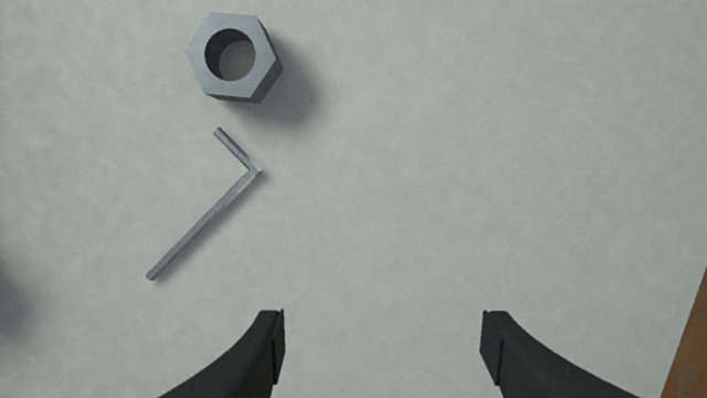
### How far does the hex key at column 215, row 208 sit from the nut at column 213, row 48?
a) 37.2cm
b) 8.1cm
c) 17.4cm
b) 8.1cm

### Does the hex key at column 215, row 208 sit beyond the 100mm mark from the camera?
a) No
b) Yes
b) Yes

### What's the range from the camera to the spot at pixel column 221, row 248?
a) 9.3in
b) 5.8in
a) 9.3in

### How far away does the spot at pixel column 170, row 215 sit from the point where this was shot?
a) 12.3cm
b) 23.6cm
b) 23.6cm

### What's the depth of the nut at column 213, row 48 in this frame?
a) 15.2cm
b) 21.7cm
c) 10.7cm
b) 21.7cm

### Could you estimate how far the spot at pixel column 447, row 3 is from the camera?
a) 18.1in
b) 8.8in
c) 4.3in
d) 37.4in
b) 8.8in

